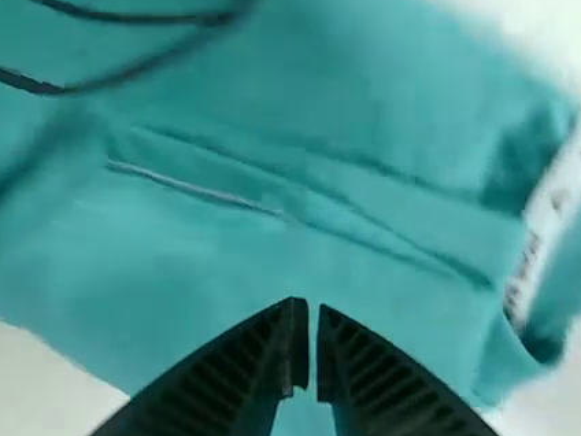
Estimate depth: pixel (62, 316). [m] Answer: It's 0.167 metres away.
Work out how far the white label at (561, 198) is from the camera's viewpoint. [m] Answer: It's roughly 0.147 metres from the lens.
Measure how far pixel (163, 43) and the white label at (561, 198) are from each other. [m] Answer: Around 0.104 metres, point to point.
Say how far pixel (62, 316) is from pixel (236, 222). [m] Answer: 0.052 metres or so.
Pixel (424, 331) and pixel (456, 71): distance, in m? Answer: I'd say 0.065 metres.
